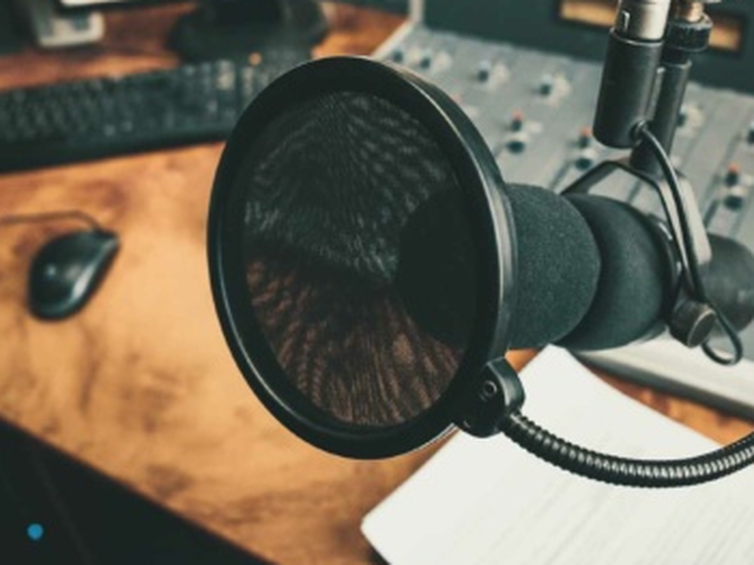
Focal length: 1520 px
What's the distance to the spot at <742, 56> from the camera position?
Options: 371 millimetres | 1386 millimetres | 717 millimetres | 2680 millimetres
1386 millimetres

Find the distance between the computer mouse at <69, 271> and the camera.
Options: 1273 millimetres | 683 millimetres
1273 millimetres

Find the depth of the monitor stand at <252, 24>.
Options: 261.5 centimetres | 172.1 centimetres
172.1 centimetres

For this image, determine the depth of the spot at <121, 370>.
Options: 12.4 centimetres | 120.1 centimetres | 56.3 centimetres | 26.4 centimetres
120.1 centimetres

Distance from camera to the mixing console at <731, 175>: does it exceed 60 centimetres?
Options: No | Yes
Yes

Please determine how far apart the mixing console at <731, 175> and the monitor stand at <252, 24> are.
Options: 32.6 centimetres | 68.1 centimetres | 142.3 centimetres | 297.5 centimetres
68.1 centimetres

